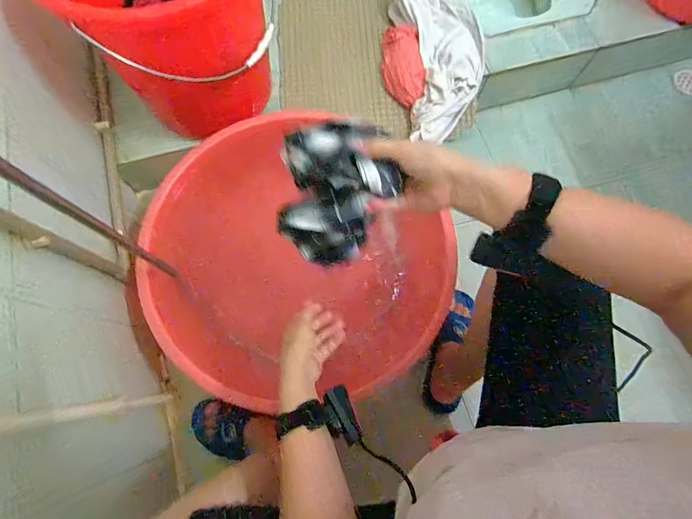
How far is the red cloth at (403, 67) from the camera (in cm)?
85.7
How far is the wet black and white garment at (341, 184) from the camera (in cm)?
41.6
